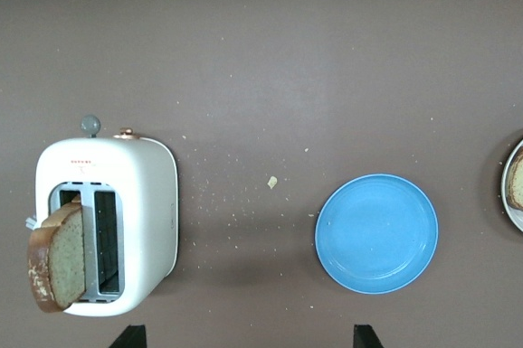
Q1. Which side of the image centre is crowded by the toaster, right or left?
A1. left

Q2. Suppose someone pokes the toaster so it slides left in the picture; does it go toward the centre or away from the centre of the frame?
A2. away from the centre

